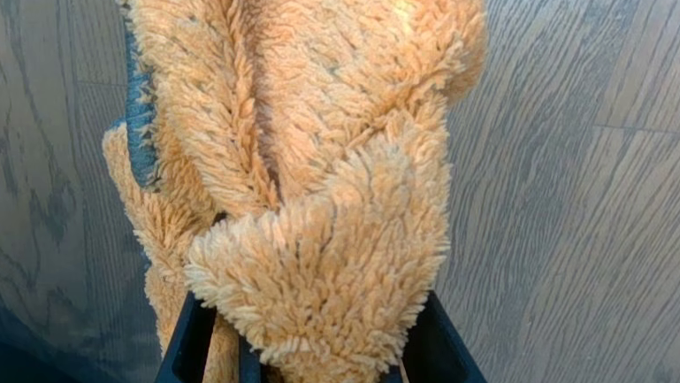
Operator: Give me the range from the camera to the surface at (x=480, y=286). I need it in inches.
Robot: ~17.2in.
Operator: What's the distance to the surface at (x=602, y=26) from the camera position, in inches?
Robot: ~14.7in.
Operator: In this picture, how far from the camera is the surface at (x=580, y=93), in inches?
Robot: ~15.3in.
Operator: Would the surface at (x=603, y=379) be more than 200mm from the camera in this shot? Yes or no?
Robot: Yes.
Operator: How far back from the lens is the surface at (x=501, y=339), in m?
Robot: ~0.456m.
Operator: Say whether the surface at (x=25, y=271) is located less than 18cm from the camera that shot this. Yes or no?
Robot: No.
